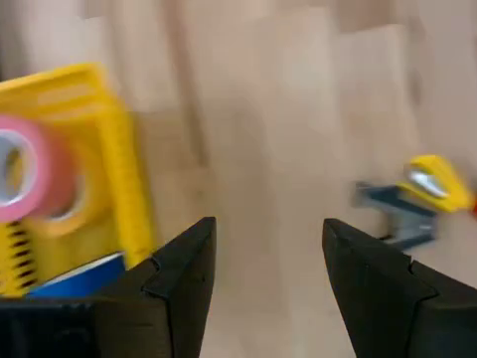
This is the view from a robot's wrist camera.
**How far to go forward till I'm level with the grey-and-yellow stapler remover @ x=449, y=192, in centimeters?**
7.5 centimeters

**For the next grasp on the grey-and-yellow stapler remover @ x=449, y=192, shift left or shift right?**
Right

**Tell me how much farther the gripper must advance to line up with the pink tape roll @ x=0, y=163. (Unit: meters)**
0.073 meters

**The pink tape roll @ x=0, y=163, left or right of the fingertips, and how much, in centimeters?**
Left 14.8 centimeters

